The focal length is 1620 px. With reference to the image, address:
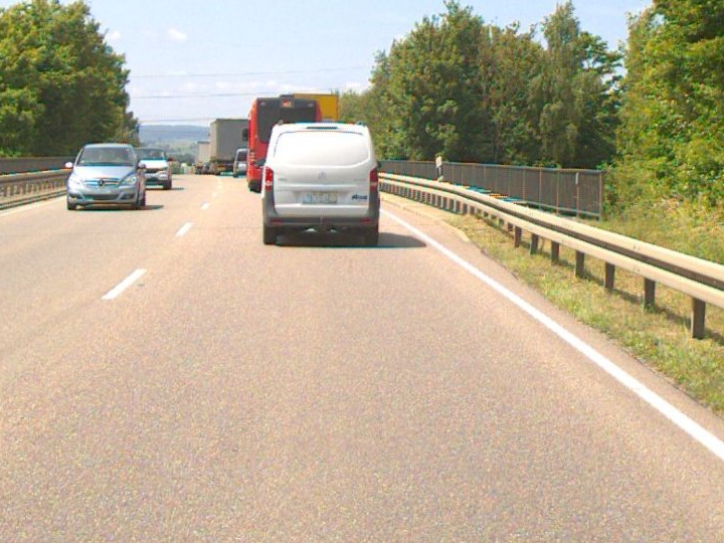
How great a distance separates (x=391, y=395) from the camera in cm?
1024

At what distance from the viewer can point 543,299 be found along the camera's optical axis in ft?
55.6

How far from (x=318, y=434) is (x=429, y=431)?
1.99ft

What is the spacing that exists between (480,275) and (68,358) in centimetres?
902

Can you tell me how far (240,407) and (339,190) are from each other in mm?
15293

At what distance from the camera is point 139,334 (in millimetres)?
13328

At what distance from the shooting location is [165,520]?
6788 mm

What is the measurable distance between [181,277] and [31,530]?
1282 cm

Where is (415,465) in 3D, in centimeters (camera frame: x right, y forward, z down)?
(26, 802, 90)

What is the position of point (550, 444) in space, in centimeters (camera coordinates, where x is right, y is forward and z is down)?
(99, 861, 87)

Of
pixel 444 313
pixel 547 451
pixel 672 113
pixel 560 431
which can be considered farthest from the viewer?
pixel 672 113

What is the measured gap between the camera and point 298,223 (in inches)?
976

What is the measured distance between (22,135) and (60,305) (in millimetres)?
59966

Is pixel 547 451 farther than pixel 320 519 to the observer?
Yes

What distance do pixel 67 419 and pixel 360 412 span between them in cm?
168

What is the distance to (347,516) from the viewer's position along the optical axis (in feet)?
22.5

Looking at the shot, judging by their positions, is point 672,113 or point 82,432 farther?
point 672,113

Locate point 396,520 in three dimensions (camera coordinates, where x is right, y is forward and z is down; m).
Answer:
(0.15, 6.81, 0.98)

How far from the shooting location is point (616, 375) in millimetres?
11238

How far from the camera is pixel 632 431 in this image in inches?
356

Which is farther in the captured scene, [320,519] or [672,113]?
[672,113]

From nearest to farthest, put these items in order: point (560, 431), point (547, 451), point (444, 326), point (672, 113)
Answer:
1. point (547, 451)
2. point (560, 431)
3. point (444, 326)
4. point (672, 113)

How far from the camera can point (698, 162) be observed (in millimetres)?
27222
